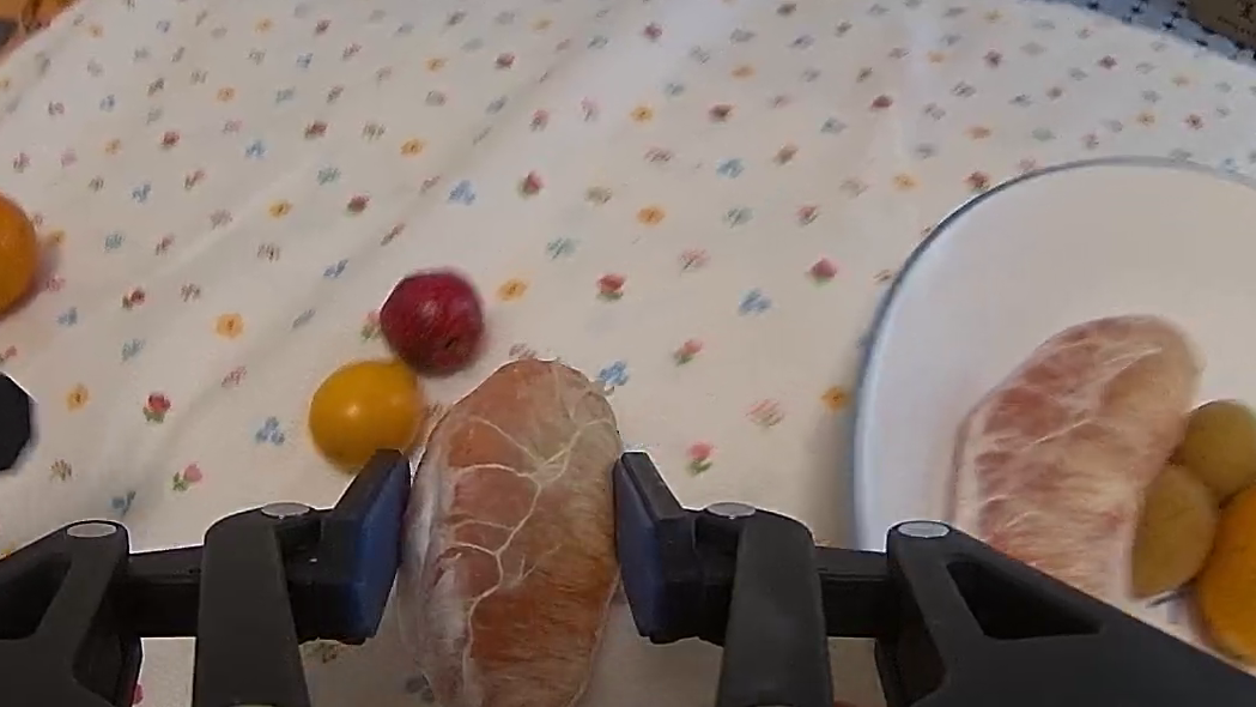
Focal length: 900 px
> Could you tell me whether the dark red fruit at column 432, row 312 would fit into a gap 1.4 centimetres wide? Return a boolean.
false
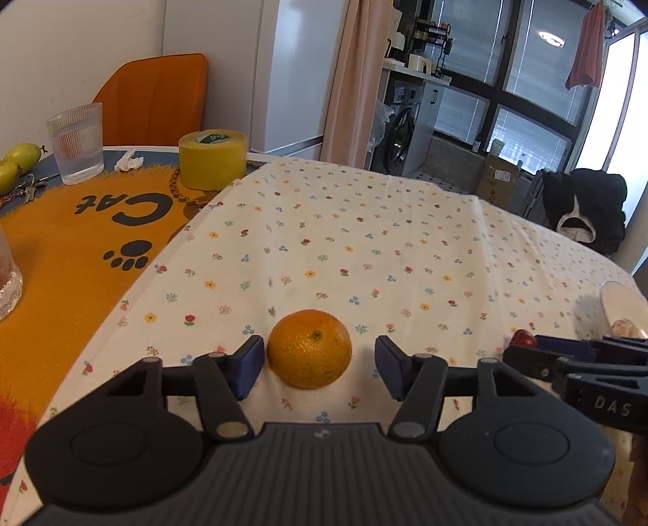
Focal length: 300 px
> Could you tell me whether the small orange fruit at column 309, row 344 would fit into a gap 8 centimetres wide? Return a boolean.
true
